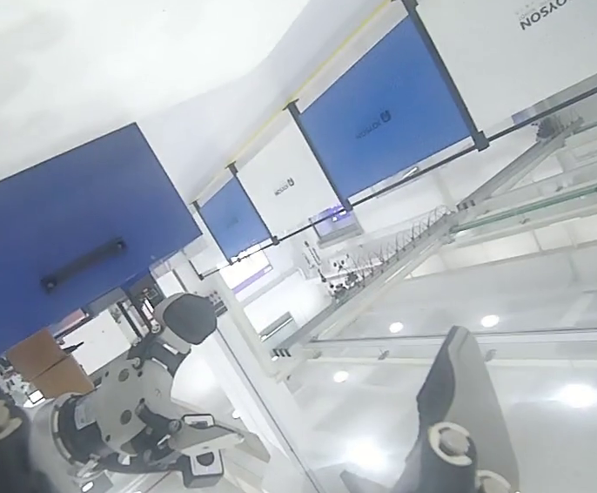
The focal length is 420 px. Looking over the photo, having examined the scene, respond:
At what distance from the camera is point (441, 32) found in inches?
126.24

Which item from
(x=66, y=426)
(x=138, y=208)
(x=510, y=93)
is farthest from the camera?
(x=510, y=93)

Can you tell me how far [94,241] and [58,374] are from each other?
0.904ft

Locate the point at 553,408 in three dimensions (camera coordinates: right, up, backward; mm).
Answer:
(2788, -1761, -4710)

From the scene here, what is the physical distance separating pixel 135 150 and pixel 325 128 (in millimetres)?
3713

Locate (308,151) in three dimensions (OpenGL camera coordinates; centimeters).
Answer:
(8.8, 94.0, -446.2)

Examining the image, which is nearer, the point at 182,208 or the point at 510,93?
the point at 182,208

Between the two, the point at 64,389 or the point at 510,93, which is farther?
the point at 510,93

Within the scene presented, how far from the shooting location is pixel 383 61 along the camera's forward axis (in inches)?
141.12

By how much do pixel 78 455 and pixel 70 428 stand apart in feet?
0.077

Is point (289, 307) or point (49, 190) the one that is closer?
point (49, 190)

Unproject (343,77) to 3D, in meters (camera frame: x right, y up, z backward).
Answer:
(0.364, 1.424, -3.872)

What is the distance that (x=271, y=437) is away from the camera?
7615mm

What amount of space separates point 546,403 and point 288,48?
4512 mm

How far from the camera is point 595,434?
4374mm

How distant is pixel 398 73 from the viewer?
3.526m

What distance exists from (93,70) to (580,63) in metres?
3.015

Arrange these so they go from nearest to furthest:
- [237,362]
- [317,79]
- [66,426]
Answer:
1. [66,426]
2. [317,79]
3. [237,362]

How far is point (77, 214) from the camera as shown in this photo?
0.592 m

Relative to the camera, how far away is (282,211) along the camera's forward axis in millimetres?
5071

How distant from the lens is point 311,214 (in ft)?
15.700

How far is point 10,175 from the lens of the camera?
0.509 meters

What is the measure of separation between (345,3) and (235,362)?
19.066 feet
